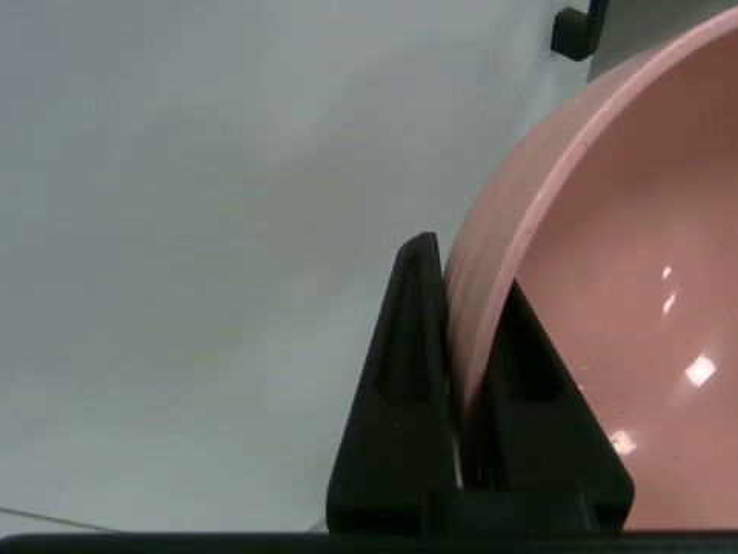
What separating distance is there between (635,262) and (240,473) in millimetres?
289

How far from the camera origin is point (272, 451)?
348 millimetres

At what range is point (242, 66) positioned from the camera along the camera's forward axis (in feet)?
0.559

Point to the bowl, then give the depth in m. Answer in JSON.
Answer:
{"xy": [692, 263], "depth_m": 0.149}

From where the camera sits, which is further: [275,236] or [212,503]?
[212,503]

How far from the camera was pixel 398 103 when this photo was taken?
224 millimetres

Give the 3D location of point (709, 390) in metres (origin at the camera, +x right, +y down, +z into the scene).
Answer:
(0.111, 0.037, 0.153)

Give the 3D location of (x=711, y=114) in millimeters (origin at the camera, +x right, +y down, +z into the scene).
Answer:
(85, -41, 117)

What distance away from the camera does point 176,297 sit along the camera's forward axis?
21.5cm

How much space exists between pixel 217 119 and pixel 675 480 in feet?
0.623

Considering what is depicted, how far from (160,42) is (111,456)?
0.196 m

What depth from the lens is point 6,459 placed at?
0.216m

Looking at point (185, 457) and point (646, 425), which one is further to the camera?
point (185, 457)

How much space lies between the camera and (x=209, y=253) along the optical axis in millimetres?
211

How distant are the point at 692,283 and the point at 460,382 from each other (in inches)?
4.42

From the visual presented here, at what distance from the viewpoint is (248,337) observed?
0.259 meters

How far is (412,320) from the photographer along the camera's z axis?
3.72 inches

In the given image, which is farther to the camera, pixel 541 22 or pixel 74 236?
pixel 541 22
